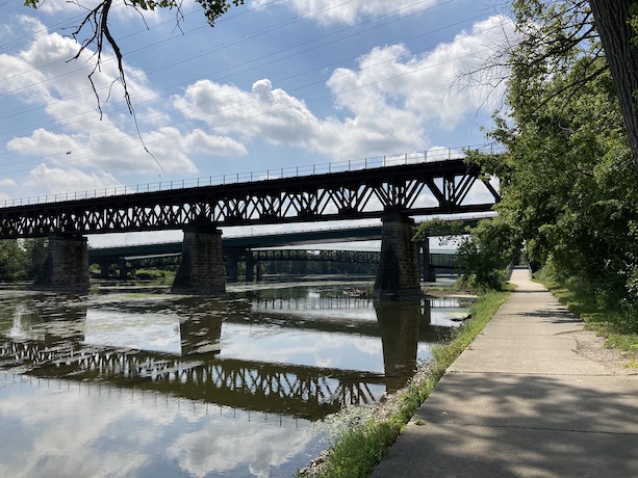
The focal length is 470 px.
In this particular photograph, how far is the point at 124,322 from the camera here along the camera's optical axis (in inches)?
1142

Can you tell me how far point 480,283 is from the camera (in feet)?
137

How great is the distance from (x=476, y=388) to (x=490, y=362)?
2.51 meters

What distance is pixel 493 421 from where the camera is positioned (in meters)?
6.09

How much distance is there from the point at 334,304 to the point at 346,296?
501 inches

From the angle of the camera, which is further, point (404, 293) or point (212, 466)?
point (404, 293)

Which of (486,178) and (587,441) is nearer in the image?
(587,441)

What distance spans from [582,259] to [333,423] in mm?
15984

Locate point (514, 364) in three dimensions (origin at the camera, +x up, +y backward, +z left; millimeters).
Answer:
(-2630, -9836, -4103)

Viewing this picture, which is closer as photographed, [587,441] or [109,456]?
[587,441]

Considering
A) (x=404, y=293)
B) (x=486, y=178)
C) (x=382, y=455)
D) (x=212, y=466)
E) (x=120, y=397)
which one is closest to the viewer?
(x=382, y=455)

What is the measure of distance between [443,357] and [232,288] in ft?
229

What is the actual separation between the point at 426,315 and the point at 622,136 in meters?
22.0

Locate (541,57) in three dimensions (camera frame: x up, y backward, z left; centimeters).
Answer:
(338, -873, -414)

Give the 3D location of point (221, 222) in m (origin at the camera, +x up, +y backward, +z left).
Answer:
(1.96, -56.84, 11.86)

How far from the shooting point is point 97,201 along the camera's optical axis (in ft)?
214

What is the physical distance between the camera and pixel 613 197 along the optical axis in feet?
48.3

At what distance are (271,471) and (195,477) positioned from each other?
1.13 meters

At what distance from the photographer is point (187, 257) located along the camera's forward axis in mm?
56281

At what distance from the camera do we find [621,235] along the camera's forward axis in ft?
55.4

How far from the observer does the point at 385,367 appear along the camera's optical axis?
1509 cm

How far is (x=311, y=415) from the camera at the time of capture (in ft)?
32.9

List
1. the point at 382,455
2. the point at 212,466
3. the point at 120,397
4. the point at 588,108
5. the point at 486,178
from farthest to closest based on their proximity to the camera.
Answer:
the point at 486,178, the point at 588,108, the point at 120,397, the point at 212,466, the point at 382,455
